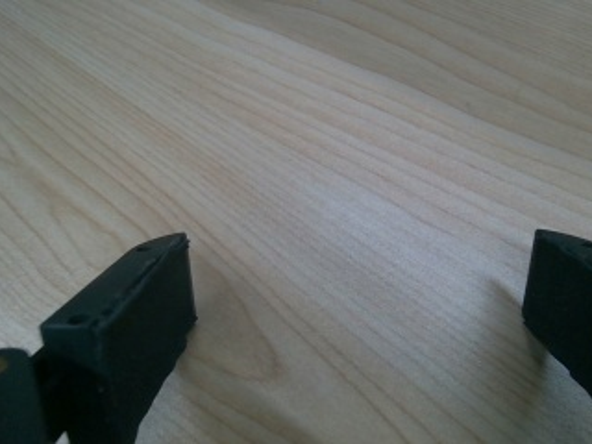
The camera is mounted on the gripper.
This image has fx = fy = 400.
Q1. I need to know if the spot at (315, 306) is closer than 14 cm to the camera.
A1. yes

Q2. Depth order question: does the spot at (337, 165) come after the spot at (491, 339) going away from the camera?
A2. yes

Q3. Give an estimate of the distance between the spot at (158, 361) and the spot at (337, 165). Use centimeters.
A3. That's roughly 7.4 cm.

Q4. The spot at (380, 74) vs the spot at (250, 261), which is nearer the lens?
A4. The spot at (250, 261) sits closer.

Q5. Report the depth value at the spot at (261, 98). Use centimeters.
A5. Estimated at 13.6 cm.

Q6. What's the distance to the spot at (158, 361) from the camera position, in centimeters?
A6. 7.3 cm from the camera.

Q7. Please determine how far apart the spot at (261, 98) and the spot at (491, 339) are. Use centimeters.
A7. About 10.1 cm apart.

